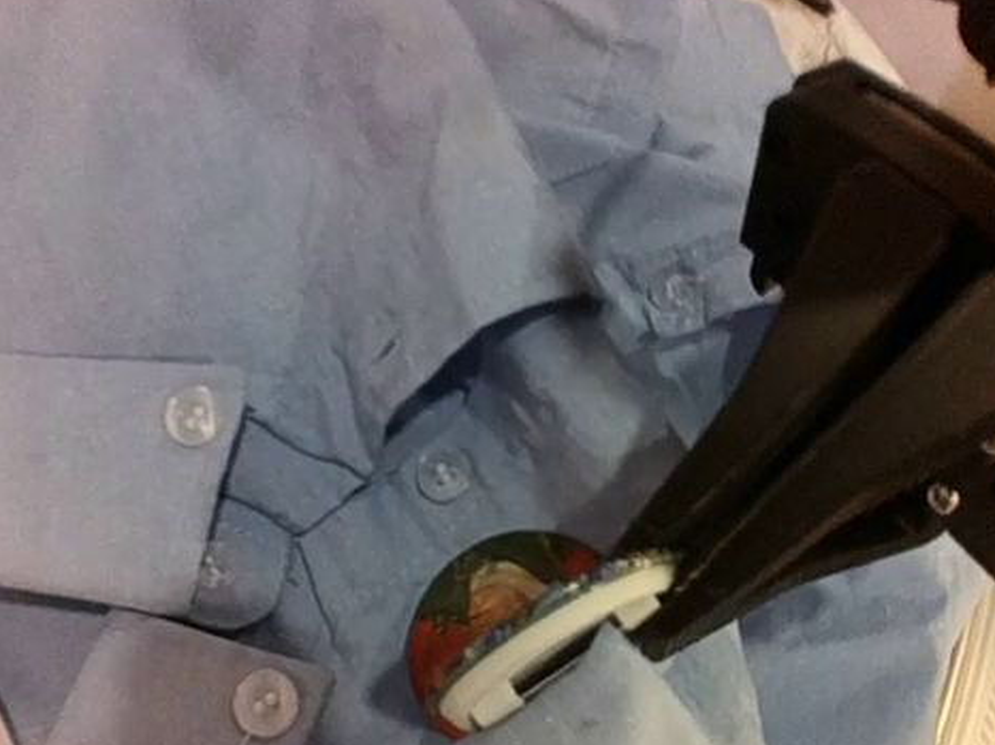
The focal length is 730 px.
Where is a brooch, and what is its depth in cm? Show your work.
Position in the image: (558, 639)
Edges: (442, 715), (669, 555)
Apparent span = √((669 − 442)² + (715 − 555)²) = 278 px
Real span ≈ 3.6 cm
Depth = focal length × real span ÷ apparent span = 730 × 3.6 ÷ 278 = 9.5 cm
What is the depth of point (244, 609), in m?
0.13
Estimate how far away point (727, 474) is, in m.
0.10
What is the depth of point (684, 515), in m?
0.10
